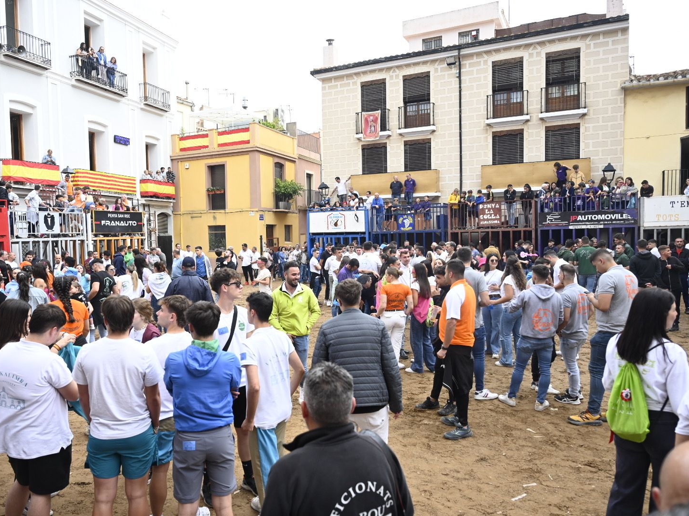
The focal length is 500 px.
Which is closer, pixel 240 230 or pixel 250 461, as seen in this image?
pixel 250 461

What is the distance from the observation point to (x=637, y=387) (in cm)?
312

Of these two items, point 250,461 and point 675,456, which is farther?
point 250,461

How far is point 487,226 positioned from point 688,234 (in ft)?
19.7

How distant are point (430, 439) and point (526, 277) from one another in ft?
10.9

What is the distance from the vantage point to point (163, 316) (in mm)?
4015

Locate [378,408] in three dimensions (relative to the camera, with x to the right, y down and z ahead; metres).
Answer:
(0.26, 1.15, 3.81)

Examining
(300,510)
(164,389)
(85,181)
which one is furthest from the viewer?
(85,181)

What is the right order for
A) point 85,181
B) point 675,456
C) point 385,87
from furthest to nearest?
point 385,87, point 85,181, point 675,456

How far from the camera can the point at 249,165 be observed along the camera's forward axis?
25.4 meters

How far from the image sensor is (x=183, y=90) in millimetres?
41107

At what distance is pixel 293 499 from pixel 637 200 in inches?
677

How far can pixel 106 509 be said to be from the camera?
315 cm

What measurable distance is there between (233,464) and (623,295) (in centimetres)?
421

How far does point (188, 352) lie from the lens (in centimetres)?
316

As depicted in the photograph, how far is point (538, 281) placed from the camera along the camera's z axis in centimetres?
589

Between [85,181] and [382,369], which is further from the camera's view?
[85,181]

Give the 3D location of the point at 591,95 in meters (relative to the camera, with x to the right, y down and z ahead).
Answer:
(9.55, -6.31, 19.73)

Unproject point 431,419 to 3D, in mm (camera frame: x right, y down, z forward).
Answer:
(1010, 1879, 5846)

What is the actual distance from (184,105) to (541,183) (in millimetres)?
28297

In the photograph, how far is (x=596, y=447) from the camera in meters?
5.06

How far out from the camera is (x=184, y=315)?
12.4 ft

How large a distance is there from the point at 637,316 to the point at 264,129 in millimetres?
24570
